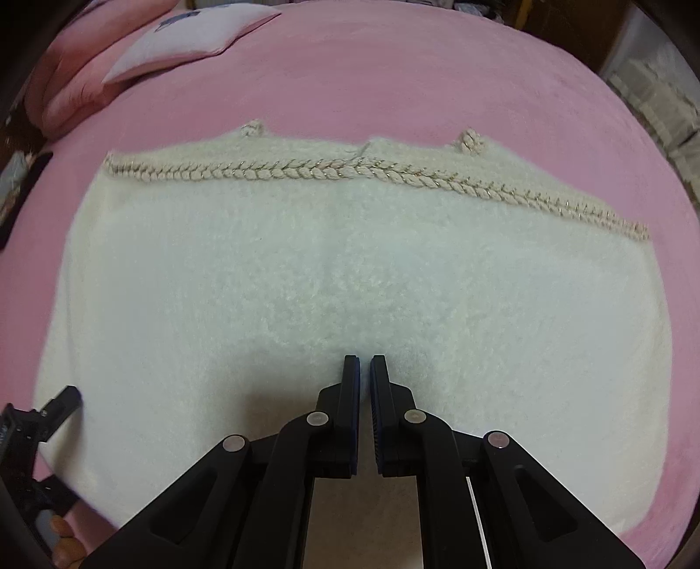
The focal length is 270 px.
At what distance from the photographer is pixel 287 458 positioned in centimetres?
6.2

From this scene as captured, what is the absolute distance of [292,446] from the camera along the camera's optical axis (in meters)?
0.07

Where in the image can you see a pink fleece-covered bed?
[393, 78]

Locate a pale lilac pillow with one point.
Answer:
(192, 35)

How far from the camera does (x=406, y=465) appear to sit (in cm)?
6.7

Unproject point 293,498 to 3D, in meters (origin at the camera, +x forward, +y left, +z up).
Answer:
(0.049, 0.014, -0.048)

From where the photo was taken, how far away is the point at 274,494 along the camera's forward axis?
0.05 metres

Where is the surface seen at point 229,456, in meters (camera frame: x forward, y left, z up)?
(0.062, 0.036, -0.047)

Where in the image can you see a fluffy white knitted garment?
(306, 285)

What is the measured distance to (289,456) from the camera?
0.06 metres

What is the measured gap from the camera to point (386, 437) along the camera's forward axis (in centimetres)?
7.6

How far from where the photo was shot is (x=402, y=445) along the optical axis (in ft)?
0.24

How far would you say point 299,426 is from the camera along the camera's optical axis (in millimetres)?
76
